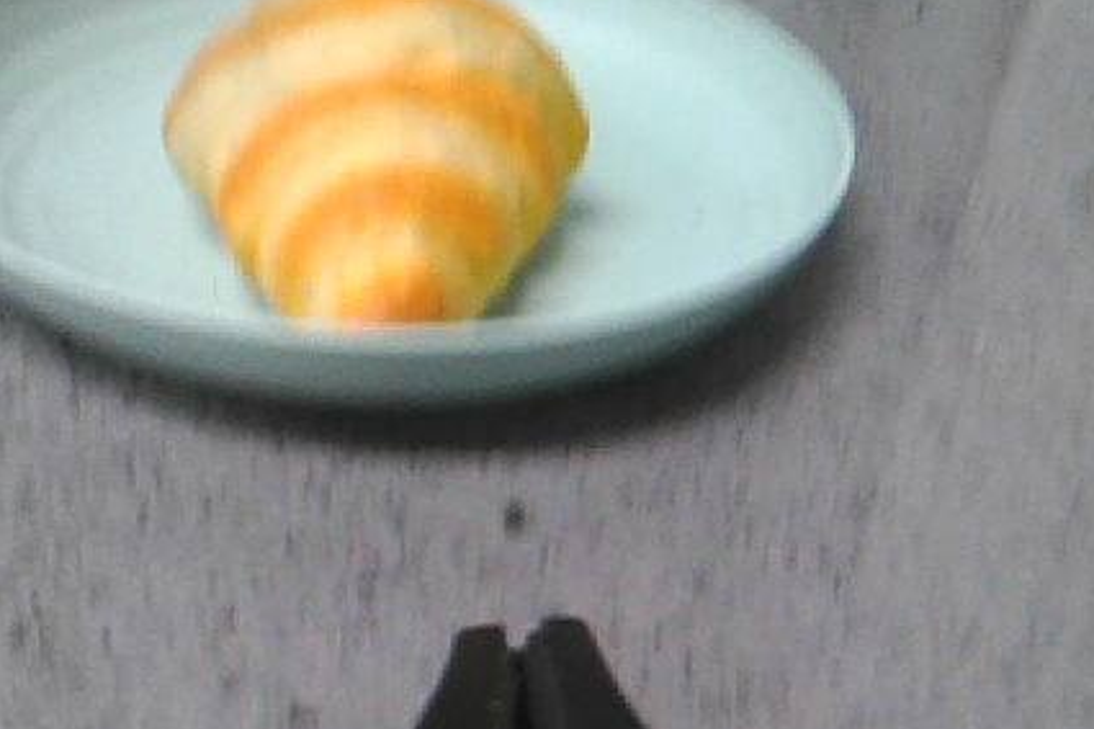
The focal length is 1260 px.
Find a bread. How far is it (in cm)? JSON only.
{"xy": [382, 135], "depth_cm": 22.5}
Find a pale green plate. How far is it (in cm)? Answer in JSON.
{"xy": [27, 88], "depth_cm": 29.0}
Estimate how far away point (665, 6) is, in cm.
33.9
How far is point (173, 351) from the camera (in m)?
0.211
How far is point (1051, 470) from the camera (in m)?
0.228
